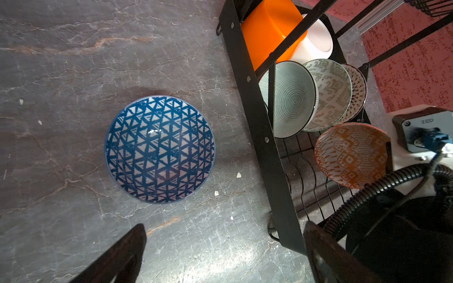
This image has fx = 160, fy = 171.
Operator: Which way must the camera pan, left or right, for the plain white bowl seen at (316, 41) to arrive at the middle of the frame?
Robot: right
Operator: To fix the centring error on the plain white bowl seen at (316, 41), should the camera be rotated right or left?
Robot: right
